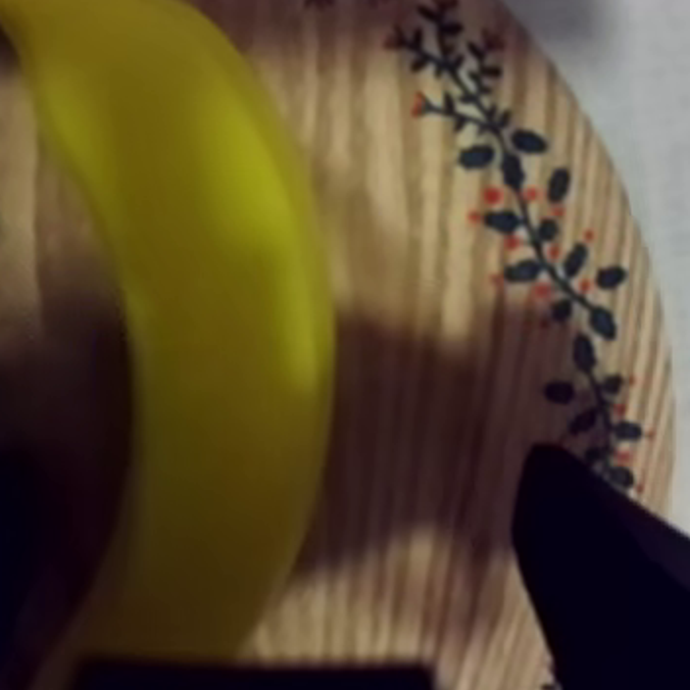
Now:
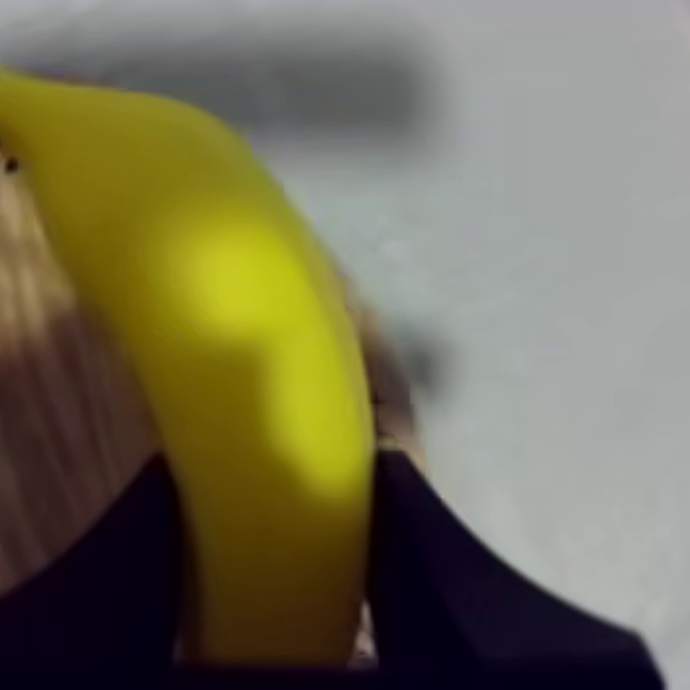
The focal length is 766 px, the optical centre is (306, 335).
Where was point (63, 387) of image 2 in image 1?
hidden
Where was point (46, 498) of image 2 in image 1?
hidden
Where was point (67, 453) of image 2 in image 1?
hidden
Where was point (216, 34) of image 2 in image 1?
out of view
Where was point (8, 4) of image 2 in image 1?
out of view
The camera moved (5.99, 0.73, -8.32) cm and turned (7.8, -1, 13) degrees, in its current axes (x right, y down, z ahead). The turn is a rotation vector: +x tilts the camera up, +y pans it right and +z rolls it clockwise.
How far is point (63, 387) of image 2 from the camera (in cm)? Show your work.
Same point in image 1: hidden, so can't triangulate
Estimated depth ≈ 22.5 cm
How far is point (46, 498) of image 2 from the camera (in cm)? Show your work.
Same point in image 1: hidden, so can't triangulate
Estimated depth ≈ 22.4 cm
